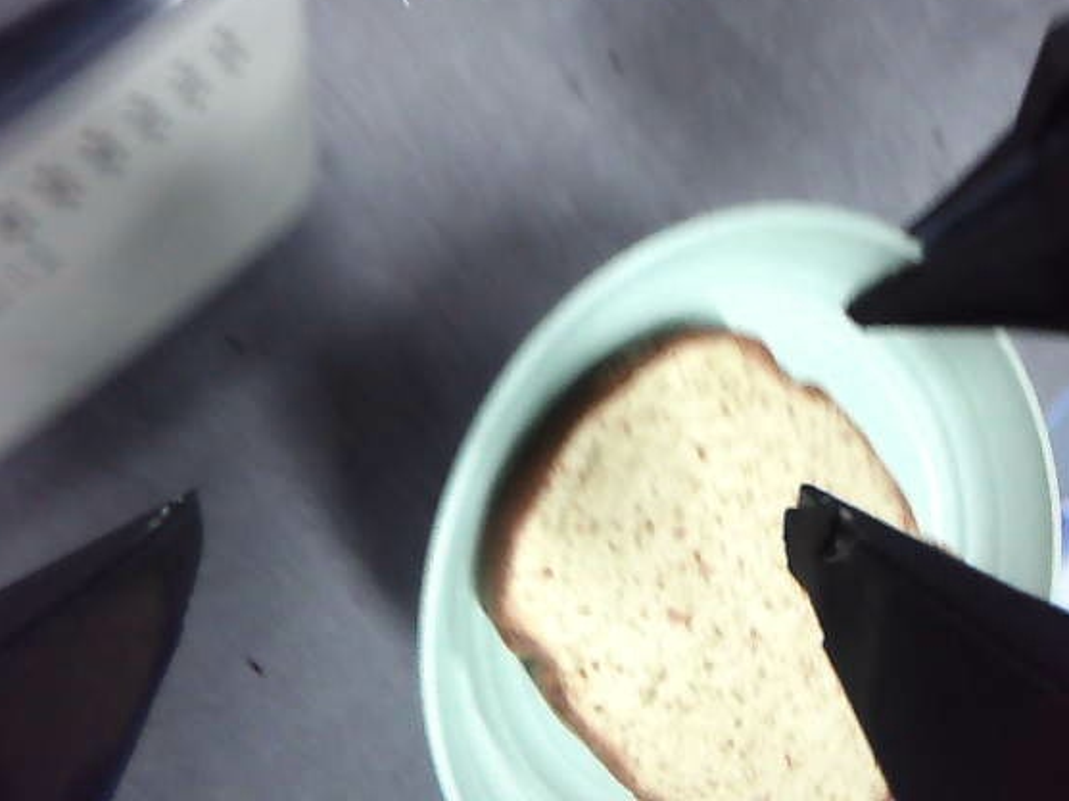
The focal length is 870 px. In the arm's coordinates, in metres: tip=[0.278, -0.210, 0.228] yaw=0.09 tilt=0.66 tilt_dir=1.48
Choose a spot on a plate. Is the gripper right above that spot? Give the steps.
Plate: at (772, 264)
Going straight down, the gripper lands at: (465, 542)
Error right in the image ≈ 0.074 m
Error up in the image ≈ 0.066 m
Image right, in the arm's axes = (cos(yaw), sin(yaw)) = (cos(0.09), sin(0.09)) = (0.996, 0.090)
Image up, in the arm's axes = (-sin(yaw), cos(yaw)) = (-0.090, 0.996)
Move = error right × image right + error up × image up = 0.074 × (0.996, 0.090) + 0.066 × (-0.090, 0.996) = (0.068, 0.072) m
Goal = tip + move = (0.278, -0.210) + (0.068, 0.072) = (0.346, -0.138) m
Length of the move = √(0.068² + 0.072²) = 0.099 m
Lined up (within 0.02 m)? 0.099 ≥ 0.02, so no
